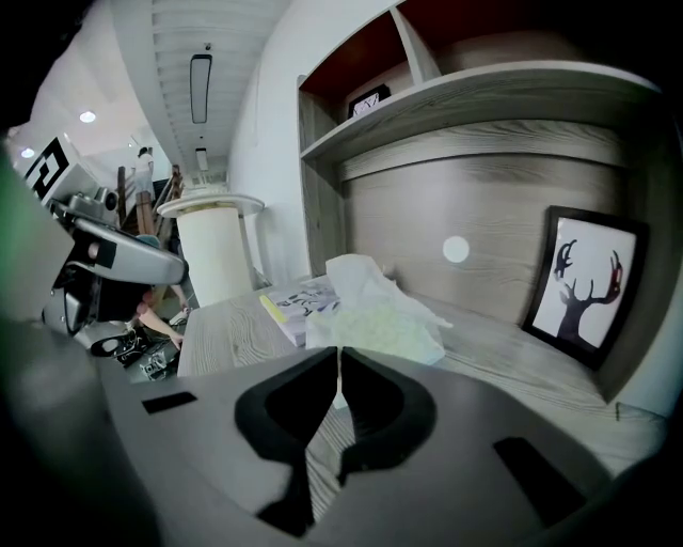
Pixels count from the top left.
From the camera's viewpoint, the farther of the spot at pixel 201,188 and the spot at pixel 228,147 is the spot at pixel 201,188.
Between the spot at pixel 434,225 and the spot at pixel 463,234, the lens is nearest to the spot at pixel 463,234.
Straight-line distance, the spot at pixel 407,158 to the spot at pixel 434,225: 145 mm.
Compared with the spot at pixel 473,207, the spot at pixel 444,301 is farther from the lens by 79 mm.
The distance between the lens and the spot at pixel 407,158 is 268 mm.
